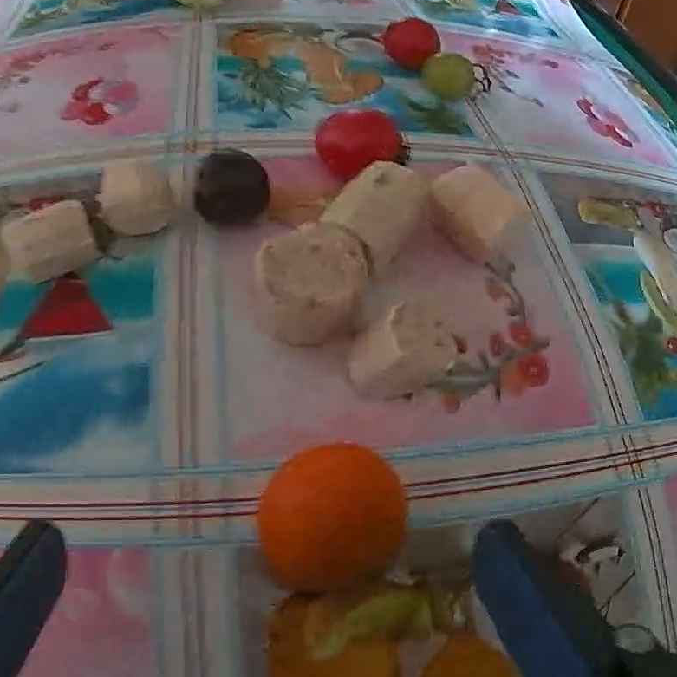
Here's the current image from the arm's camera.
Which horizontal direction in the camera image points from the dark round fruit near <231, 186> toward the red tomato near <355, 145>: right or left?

Right.

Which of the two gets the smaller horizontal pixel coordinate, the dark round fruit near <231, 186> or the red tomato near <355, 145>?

The dark round fruit.

